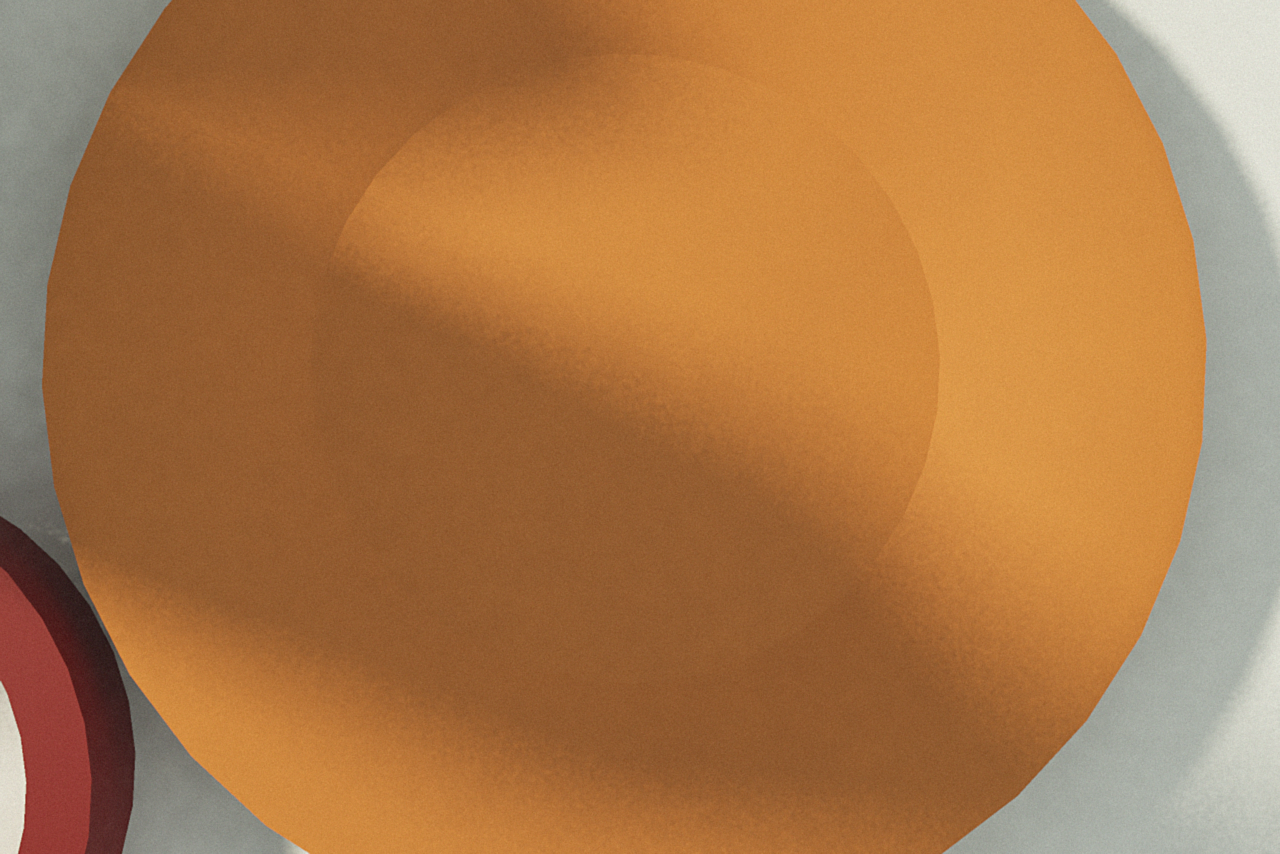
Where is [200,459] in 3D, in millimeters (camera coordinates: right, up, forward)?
(-68, -5, 288)

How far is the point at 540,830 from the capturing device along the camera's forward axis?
0.936ft

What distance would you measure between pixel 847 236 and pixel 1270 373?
0.234ft

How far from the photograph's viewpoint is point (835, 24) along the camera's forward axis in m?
0.291

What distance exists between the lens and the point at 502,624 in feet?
0.968

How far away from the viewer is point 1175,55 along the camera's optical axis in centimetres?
30.0

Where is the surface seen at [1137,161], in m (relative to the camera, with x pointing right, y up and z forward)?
(0.075, 0.040, 0.283)

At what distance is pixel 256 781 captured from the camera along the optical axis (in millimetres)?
282

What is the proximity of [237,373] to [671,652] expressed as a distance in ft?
0.264

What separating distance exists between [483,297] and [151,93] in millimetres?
59

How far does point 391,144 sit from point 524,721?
0.093 m

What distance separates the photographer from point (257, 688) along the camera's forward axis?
0.285 meters

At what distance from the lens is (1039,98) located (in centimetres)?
28.6

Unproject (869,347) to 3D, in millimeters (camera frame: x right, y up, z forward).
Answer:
(36, 13, 296)

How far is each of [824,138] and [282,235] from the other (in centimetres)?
8.6

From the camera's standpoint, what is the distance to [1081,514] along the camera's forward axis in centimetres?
28.6

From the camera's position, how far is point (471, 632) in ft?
0.968

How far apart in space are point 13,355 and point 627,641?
108 millimetres
